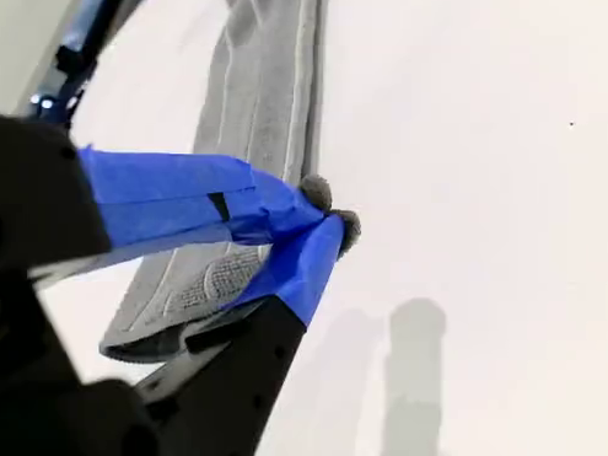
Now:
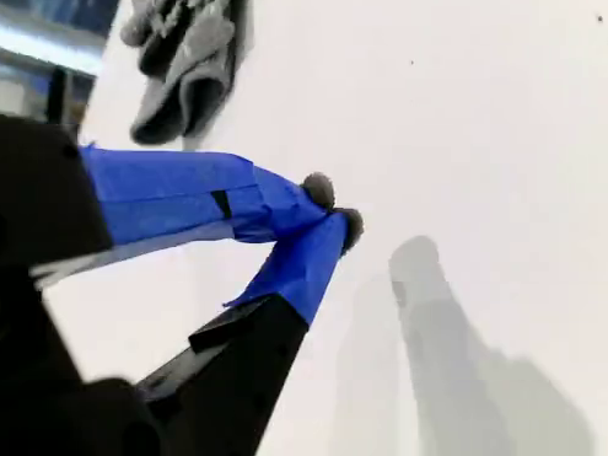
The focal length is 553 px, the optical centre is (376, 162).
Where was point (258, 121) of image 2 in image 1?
[368, 94]
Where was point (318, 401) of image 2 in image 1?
[344, 421]
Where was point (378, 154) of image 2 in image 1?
[496, 208]
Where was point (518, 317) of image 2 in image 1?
out of view
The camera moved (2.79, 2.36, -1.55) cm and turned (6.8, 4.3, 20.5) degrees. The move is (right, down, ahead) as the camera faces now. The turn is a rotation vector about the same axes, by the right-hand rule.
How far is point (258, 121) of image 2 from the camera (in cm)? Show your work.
Same point in image 1: (368, 94)
Lens distortion: small
Without the rotation = (368, 94) rotated by (-6.8, -4.3, -20.5) degrees = (316, 173)
Parallax in x = 316 - 258 = 58 px
Pixels from centre = 316 - 376 = -60 px
Depth = (focal length * move right - pixels from centre * move ahead) / parallax = (553 * 2.79 - (-60) * (-1.55)) / 58 = (1542.87 - 93) / 58 = 1449.87 / 58 = 25.0 cm
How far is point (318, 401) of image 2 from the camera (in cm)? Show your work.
Same point in image 1: (344, 421)
Lens distortion: small
Without the rotation = (344, 421) rotated by (-6.8, -4.3, -20.5) degrees = (411, 507)
Parallax in y = 507 - 401 = 106 px
Pixels from centre = 507 - 162 = 345 px
Depth = (focal length * move down - pixels from centre * move ahead) / parallax = (553 * 2.36 - 345 * (-1.55)) / 106 = (1305.08 - (-534.75)) / 106 = 1839.83 / 106 = 17.4 cm
